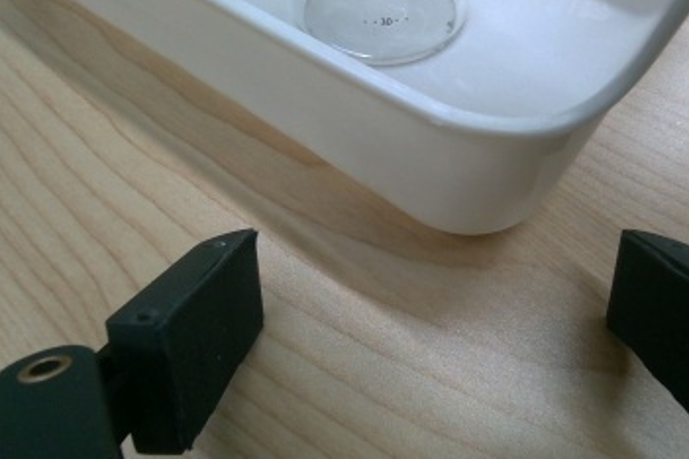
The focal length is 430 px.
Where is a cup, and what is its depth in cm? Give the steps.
Position in the image: (389, 24)
Endpoints: (299, 26), (460, 26)
Size in pixels = 460 - 299 = 161 px
Real size ≈ 5.5 cm
Distance = focal length × real size / size in pixels = 430 × 5.5 / 161 = 14.7 cm
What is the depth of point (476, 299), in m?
0.103
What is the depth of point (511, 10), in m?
0.150
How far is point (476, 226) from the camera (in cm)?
9.5
